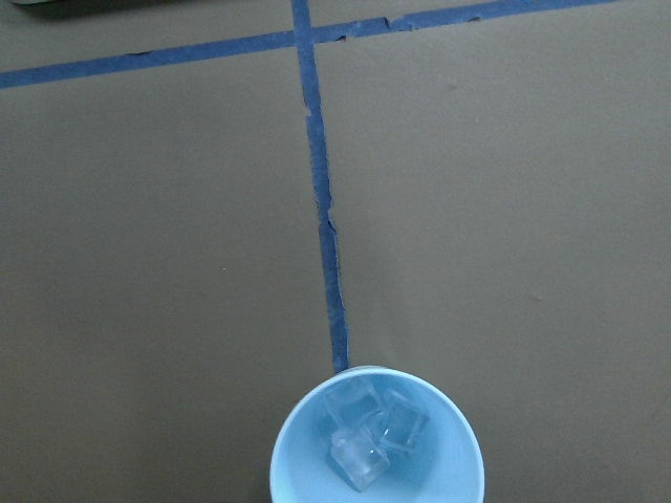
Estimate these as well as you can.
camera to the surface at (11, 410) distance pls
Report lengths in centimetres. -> 26.5
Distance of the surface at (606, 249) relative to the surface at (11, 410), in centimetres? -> 33.5
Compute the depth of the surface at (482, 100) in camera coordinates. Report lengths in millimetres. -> 269
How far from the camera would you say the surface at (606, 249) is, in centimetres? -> 25.9
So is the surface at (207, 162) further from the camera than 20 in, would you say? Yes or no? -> No.
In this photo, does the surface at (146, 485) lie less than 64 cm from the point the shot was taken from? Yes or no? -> Yes.
